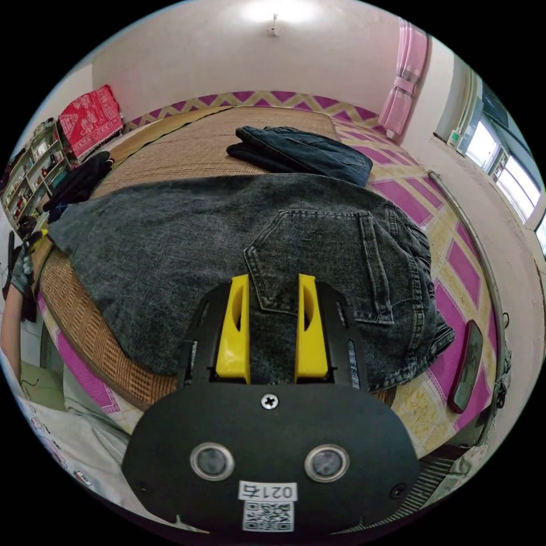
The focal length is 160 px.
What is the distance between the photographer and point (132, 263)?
18.3 centimetres

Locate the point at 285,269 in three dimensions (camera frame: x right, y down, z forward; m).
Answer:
(0.014, -0.009, 0.179)

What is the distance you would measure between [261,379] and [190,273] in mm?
142

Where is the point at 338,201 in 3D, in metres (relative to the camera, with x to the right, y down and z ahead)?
(0.106, -0.122, 0.229)

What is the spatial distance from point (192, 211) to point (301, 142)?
1.103ft

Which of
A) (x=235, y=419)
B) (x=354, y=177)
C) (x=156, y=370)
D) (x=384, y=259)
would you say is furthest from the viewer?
(x=354, y=177)

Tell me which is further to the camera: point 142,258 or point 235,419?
point 142,258

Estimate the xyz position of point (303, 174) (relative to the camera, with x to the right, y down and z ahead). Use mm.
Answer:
(51, -170, 231)

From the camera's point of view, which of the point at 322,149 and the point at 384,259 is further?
the point at 322,149

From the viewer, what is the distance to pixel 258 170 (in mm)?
316

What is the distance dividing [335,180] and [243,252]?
0.645ft

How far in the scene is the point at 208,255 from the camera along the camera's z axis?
0.633ft

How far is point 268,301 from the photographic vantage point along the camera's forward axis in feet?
0.529

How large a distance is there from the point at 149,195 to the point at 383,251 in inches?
17.29

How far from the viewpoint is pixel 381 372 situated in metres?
0.122

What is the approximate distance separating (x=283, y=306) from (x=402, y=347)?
0.456 feet

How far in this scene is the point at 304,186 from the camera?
23.0 centimetres

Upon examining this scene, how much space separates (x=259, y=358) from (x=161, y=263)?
0.570 ft

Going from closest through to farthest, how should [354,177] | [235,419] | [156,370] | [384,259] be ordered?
[235,419]
[156,370]
[384,259]
[354,177]

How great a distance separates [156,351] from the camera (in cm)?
13.2

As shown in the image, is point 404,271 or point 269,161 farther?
point 269,161

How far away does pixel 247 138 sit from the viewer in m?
0.312

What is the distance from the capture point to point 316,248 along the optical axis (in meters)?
0.190
